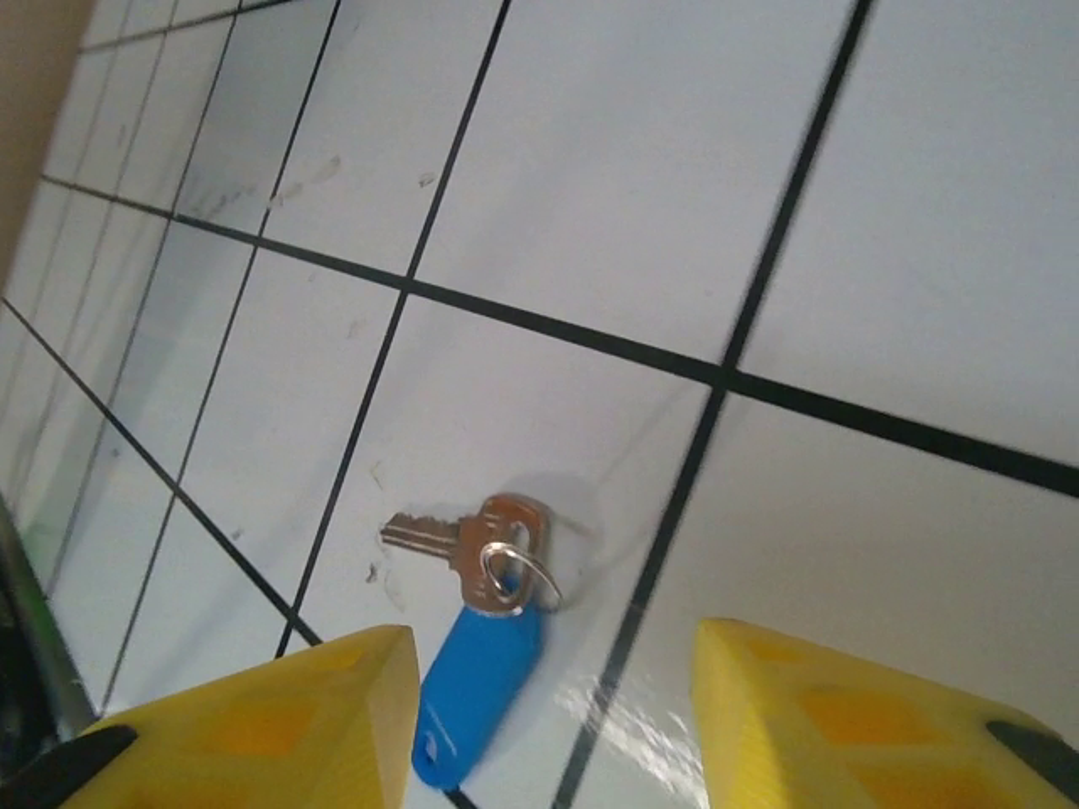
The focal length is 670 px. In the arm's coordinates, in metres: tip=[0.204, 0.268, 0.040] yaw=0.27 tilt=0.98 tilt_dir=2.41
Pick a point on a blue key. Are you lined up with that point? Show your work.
Blue key: at (489, 656)
Spot straight below the gripper: (662, 648)
Gap right in the image ≈ -0.037 m
Gap up in the image ≈ -0.002 m
Image right, in the arm's axes = (cos(yaw), sin(yaw)) = (cos(0.27), sin(0.27)) = (0.964, 0.267)
Image up, in the arm's axes = (-sin(yaw), cos(yaw)) = (-0.267, 0.964)
Move = gap right * image right + gap up * image up = -0.037 * (0.964, 0.267) + (-0.002) * (-0.267, 0.964) = (-0.035, -0.012) m
New position = tip + move = (0.204, 0.268) + (-0.035, -0.012) = (0.169, 0.256) m
Length of the move = sqrt((-0.035)^2 + (-0.012)^2) = 0.037 m
Lined up (within 0.02 m)? 0.037 >= 0.02, so no
